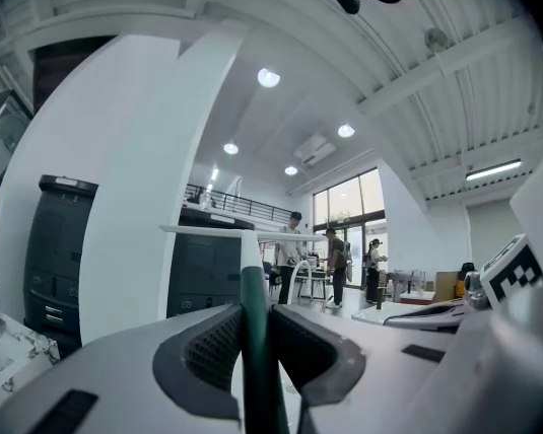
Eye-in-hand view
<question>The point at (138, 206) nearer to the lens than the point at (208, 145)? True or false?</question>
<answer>True</answer>
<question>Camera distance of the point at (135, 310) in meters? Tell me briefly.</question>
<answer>Looks like 0.23 m.</answer>
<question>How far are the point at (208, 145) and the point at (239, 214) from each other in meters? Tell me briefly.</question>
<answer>Estimated: 3.01 m.</answer>
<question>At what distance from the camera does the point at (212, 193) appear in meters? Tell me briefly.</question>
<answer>5.89 m from the camera.</answer>
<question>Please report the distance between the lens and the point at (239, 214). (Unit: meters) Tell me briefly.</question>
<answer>Approximately 6.12 m.</answer>
